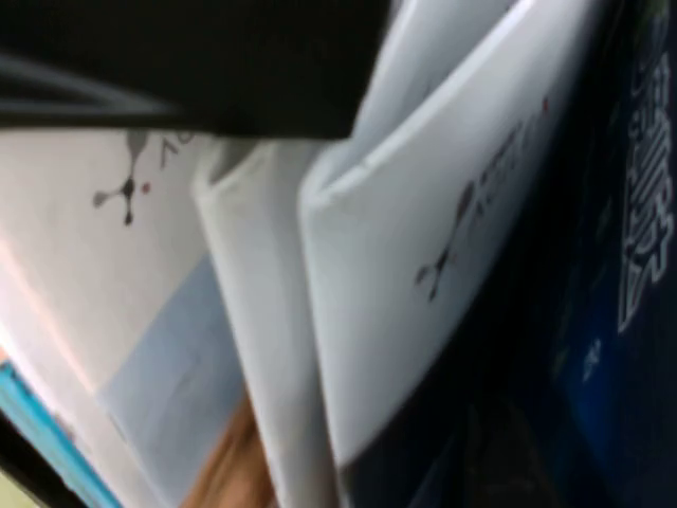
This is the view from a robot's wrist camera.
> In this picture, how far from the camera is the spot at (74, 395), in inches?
Depth: 4.6 inches.
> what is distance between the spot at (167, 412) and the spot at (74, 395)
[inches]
My estimate is 1.3 inches.
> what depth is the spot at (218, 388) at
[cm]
Estimated at 16.6 centimeters.
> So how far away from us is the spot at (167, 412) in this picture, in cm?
I'd say 14.6 centimeters.
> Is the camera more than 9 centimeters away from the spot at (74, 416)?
Yes
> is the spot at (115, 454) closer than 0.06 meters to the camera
No
